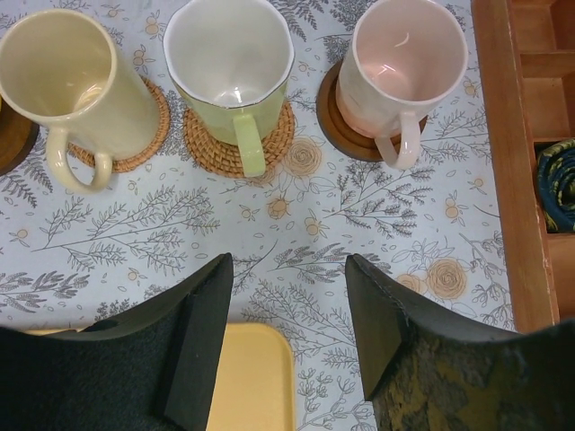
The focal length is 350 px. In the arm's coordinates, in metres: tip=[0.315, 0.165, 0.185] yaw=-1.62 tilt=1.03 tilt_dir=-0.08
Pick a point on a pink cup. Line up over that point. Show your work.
Pink cup: pixel (404, 65)
Going straight down, the gripper lands at: (282, 269)
Offset right in the picture ≈ 0.113 m
Offset up in the picture ≈ 0.187 m
Picture right, in the arm's axes = (cos(yaw), sin(yaw)) = (cos(-1.62), sin(-1.62)) = (-0.049, -0.999)
Picture up, in the arm's axes = (-sin(yaw), cos(yaw)) = (0.999, -0.049)
Move = offset right * picture right + offset up * picture up = 0.113 * (-0.049, -0.999) + 0.187 * (0.999, -0.049) = (0.181, -0.122) m
Target = tip + move = (0.315, 0.165) + (0.181, -0.122) = (0.496, 0.043) m
Length of the move = sqrt(0.181^2 + (-0.122)^2) = 0.218 m
Already lined up (within 0.02 m)? 0.218 >= 0.02, so no
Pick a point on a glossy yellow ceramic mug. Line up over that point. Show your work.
Glossy yellow ceramic mug: pixel (66, 78)
Going straight down, the gripper lands at: (282, 269)
Offset right in the picture ≈ -0.181 m
Offset up in the picture ≈ 0.157 m
Picture right, in the arm's axes = (cos(yaw), sin(yaw)) = (cos(-1.62), sin(-1.62)) = (-0.049, -0.999)
Picture up, in the arm's axes = (-sin(yaw), cos(yaw)) = (0.999, -0.049)
Move = offset right * picture right + offset up * picture up = -0.181 * (-0.049, -0.999) + 0.157 * (0.999, -0.049) = (0.166, 0.173) m
Target = tip + move = (0.315, 0.165) + (0.166, 0.173) = (0.481, 0.338) m
Length of the move = sqrt(0.166^2 + 0.173^2) = 0.240 m
Already lined up (within 0.02 m)? 0.240 >= 0.02, so no
